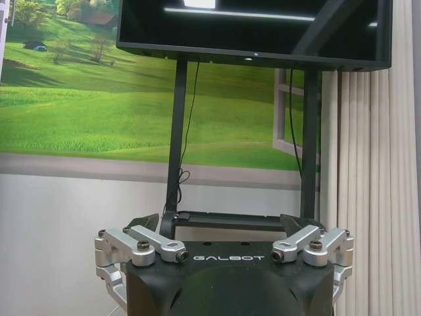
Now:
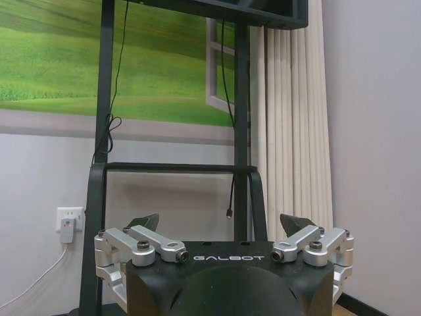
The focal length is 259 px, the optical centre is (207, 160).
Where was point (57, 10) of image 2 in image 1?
[141, 71]
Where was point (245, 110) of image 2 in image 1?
[313, 159]
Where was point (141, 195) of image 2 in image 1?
[206, 237]
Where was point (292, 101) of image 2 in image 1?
[370, 147]
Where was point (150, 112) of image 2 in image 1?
[218, 158]
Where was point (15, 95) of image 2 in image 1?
[106, 146]
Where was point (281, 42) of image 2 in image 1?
[358, 84]
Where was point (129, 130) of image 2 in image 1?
[198, 176]
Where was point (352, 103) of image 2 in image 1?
out of view
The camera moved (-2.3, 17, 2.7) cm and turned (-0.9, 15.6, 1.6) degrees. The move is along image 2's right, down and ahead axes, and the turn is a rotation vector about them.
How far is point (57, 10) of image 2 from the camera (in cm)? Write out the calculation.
Same point in image 1: (141, 71)
Lens distortion: small
With the camera's turn undone = (141, 71) rotated by (0.9, -15.6, -1.6) degrees = (54, 59)
Shift in y = 59 - 10 = 49 px
Pixels from centre = 59 - 160 = -101 px
Depth = (focal length * move down - pixels from centre * move ahead) / shift = (259 * 17 - (-101) * 2.7) / 49 = (4403 - (-272.7)) / 49 = 4675.7 / 49 = 95.4 cm
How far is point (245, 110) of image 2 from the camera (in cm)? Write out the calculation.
Same point in image 1: (313, 159)
Lens distortion: small
With the camera's turn undone = (313, 159) rotated by (0.9, -15.6, -1.6) degrees = (237, 153)
Shift in y = 153 - 110 = 43 px
Pixels from centre = 153 - 160 = -7 px
Depth = (focal length * move down - pixels from centre * move ahead) / shift = (259 * 17 - (-7) * 2.7) / 43 = (4403 - (-18.9)) / 43 = 4421.9 / 43 = 102.8 cm
